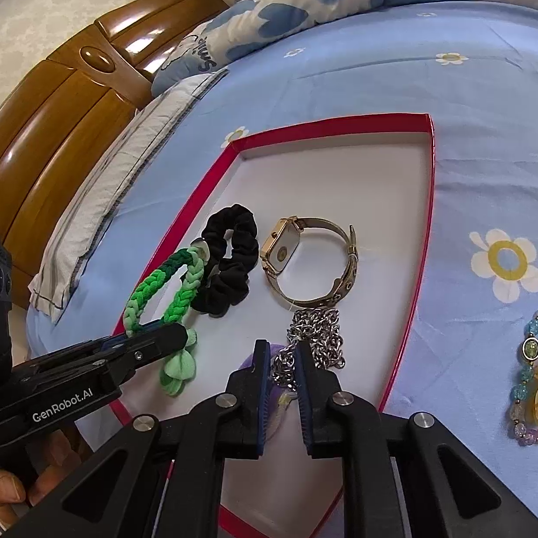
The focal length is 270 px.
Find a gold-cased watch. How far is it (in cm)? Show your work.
Location: (281, 244)
Endpoints: (261, 258), (357, 266)
Apparent size = √((357 − 261)² + (266 − 258)²) = 96 px
Physical size ≈ 5.9 cm
Depth = focal length × physical size ÷ apparent size = 270 × 5.9 ÷ 96 = 16.6 cm
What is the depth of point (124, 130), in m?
0.703
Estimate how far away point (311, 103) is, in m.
0.277
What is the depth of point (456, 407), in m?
0.093
